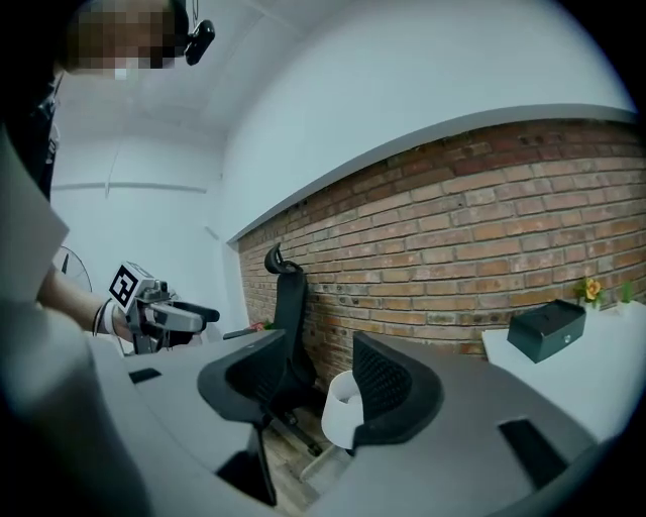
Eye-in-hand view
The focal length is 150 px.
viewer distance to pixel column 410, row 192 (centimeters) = 52.2
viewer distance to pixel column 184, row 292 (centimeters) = 131.1
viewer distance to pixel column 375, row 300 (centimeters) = 64.6
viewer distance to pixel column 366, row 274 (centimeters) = 67.0
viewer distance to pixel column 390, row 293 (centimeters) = 60.3
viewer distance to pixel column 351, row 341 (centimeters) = 73.8
